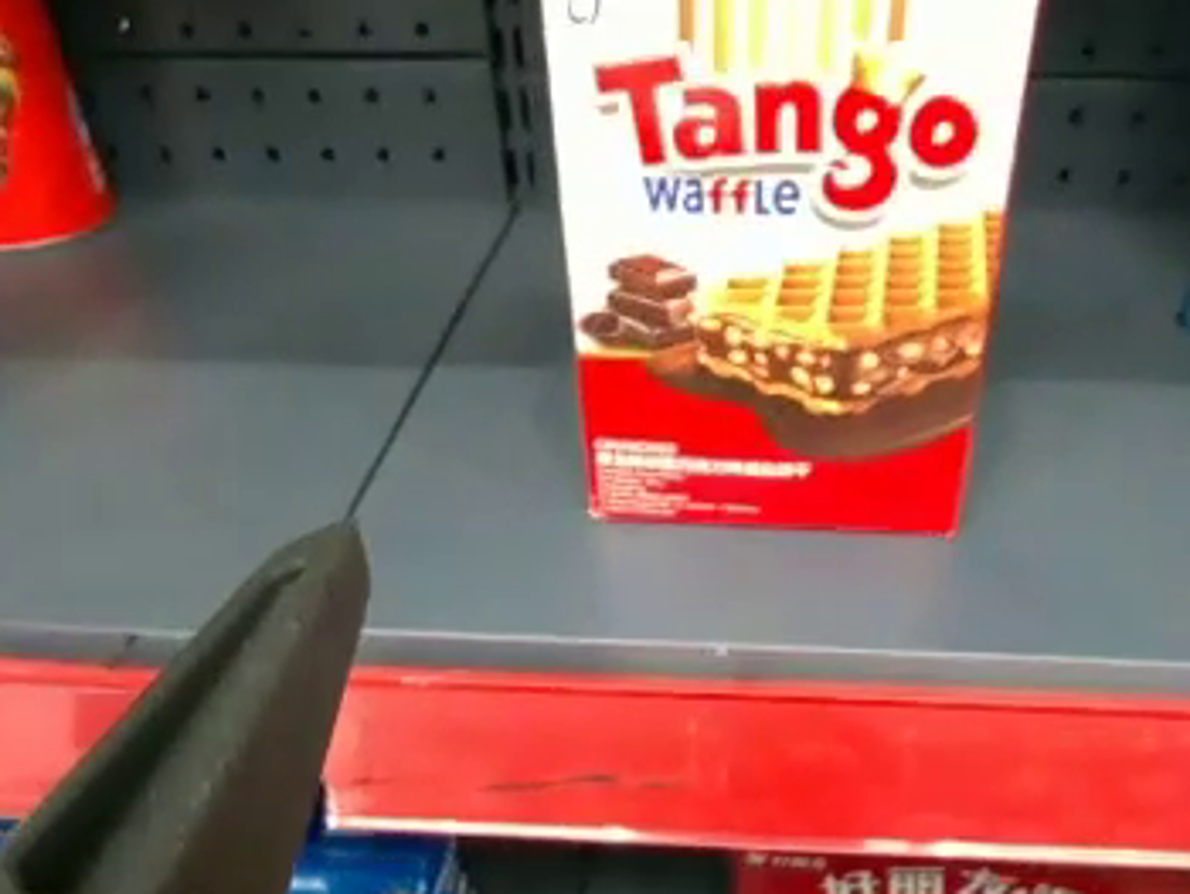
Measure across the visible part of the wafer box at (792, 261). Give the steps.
Real size ≈ 10.9 cm
Opposite edges: (566, 261), (1001, 261)
Apparent size = 1001 − 566 = 435 px
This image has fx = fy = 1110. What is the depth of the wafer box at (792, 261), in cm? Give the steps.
Depth = focal length × real size / apparent size = 1110 × 10.9 / 435 = 27.8 cm
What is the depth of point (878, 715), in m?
0.275
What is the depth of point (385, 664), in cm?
29.0
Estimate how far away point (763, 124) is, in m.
0.255
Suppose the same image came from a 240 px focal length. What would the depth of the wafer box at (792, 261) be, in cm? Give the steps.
Depth = focal length × real size / apparent size = 240 × 10.9 / 435 = 6.0 cm
